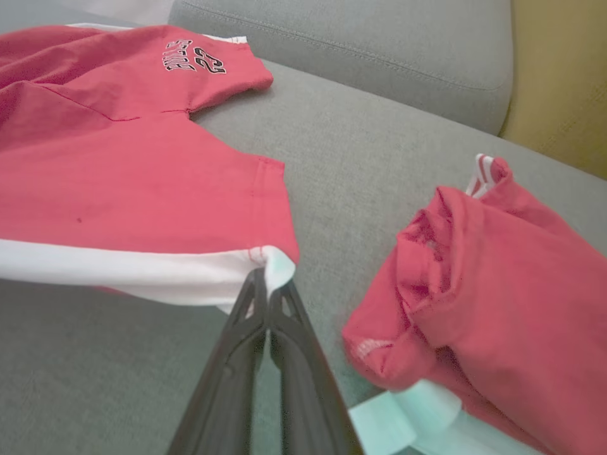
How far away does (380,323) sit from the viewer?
0.17 m

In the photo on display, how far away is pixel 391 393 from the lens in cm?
15.6

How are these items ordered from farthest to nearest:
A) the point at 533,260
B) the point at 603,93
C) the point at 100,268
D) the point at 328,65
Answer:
the point at 328,65 → the point at 603,93 → the point at 533,260 → the point at 100,268

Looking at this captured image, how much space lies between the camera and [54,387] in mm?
143

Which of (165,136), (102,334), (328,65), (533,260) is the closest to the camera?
(102,334)

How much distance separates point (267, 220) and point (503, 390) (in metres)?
0.14

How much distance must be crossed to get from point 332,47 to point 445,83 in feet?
0.55

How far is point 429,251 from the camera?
184 millimetres

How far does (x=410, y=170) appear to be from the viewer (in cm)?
27.8

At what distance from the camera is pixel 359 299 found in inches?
7.74

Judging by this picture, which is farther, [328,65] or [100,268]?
[328,65]

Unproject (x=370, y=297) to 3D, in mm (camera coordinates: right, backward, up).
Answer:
(38, -182, -40)

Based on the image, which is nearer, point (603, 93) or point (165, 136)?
point (165, 136)

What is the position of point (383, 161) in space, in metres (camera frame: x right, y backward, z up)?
(0.067, -0.280, 0.056)

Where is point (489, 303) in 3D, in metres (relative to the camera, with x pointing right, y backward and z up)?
(0.089, -0.157, -0.037)

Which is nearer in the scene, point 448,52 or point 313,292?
point 313,292

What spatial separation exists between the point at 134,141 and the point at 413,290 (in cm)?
21.4

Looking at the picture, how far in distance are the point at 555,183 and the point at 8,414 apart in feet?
1.43

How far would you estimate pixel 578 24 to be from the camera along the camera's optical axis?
43.2 cm

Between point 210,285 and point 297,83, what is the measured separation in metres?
0.28

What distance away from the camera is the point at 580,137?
406 mm

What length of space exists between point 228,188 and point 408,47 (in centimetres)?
41.4

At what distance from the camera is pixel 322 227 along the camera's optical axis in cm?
22.4
